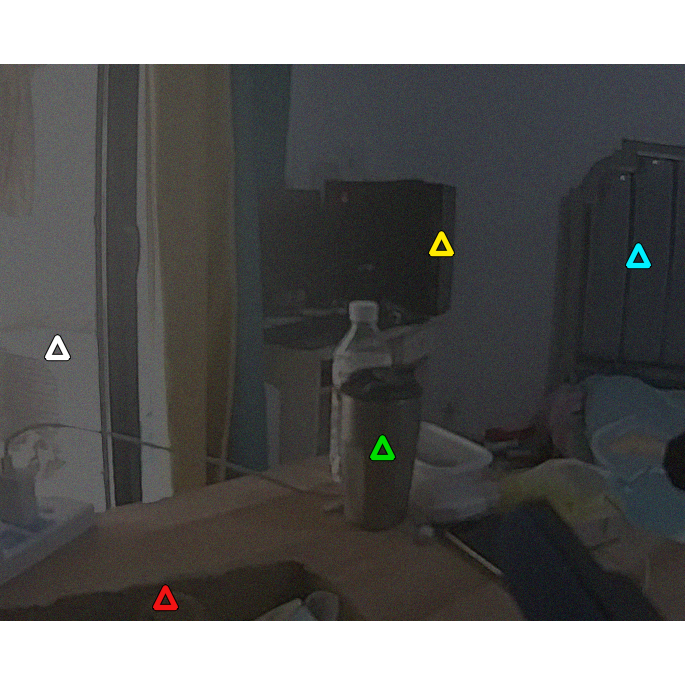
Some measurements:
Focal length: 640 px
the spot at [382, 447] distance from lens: 66 cm
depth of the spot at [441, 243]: 212 cm
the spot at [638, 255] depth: 220 cm
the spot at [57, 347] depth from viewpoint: 179 cm
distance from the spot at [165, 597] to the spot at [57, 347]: 156 cm
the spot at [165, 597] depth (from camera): 42 cm
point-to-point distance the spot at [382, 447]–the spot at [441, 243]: 156 cm
